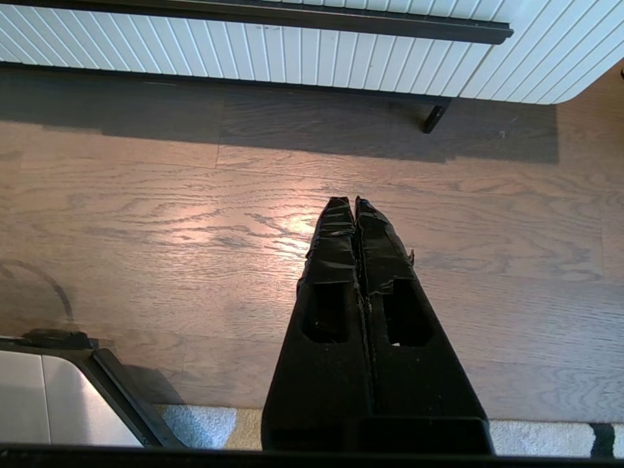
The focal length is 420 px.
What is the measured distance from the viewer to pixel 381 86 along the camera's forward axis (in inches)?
22.15

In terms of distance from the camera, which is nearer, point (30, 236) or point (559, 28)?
point (559, 28)

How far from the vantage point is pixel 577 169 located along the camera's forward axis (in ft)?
2.228

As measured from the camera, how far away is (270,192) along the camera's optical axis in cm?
65.8

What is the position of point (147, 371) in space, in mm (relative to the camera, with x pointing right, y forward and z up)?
(-235, 599, -196)

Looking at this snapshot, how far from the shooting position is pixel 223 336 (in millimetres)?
611

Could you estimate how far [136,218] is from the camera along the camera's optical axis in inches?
25.41

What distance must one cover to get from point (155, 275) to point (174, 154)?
194 mm

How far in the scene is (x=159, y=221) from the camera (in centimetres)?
64.5

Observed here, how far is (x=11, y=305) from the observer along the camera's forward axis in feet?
2.008

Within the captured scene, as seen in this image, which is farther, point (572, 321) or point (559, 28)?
point (572, 321)

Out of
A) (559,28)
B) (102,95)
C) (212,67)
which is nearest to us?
(559,28)

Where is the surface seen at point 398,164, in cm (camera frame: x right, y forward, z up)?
(13.9, 67.1, 11.2)

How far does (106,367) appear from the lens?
39.6 cm

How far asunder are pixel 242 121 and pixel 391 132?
243mm

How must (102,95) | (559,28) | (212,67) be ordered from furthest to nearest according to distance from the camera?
(102,95) → (212,67) → (559,28)

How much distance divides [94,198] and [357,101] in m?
0.448

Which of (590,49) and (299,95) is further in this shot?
(299,95)

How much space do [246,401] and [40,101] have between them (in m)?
0.579

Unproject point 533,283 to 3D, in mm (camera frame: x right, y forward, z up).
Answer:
(340, 639, -76)

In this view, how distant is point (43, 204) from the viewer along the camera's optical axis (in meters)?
0.646

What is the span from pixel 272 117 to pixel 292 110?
0.035 metres

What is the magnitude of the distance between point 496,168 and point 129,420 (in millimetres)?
614
